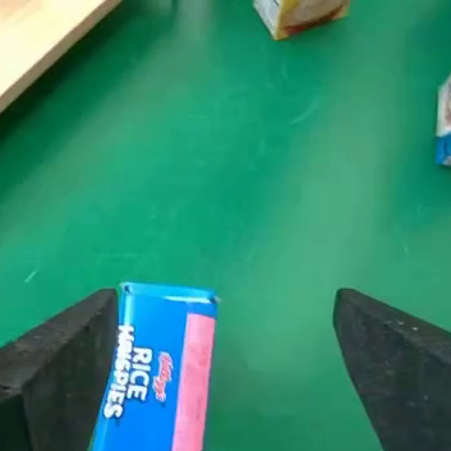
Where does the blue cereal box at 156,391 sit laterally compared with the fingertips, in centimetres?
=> 2.2 cm to the left, roughly.
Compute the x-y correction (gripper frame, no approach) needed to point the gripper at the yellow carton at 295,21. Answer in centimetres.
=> It's 7.9 cm to the right and 10.7 cm up.
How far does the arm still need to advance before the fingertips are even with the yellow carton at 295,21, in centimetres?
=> Still 29.6 cm.
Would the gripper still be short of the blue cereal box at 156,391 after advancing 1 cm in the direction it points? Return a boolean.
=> true
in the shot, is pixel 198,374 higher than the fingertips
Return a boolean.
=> False.
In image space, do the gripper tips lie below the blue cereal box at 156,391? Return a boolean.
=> False.
